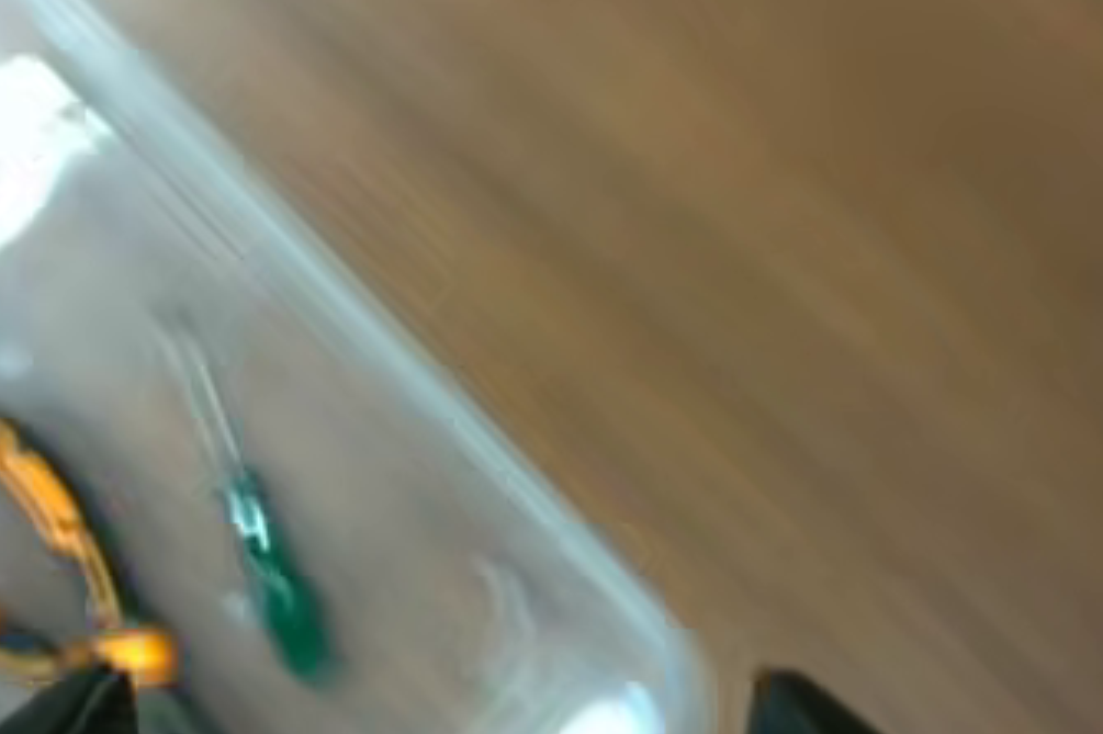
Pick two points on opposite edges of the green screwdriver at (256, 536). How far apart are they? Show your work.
Physical size ≈ 12.2 cm
Opposite edges: (178, 366), (321, 677)
Apparent size = √((321 − 178)² + (677 − 366)²) = 342 px
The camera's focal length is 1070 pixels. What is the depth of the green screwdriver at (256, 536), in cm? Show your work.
Distance = focal length × physical size ÷ apparent size = 1070 × 12.2 ÷ 342 = 38.2 cm
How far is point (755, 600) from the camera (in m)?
0.39
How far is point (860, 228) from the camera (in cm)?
42.2
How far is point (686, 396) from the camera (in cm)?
40.4
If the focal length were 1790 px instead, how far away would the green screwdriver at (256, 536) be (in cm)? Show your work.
Distance = focal length × physical size ÷ apparent size = 1790 × 12.2 ÷ 342 = 63.9 cm
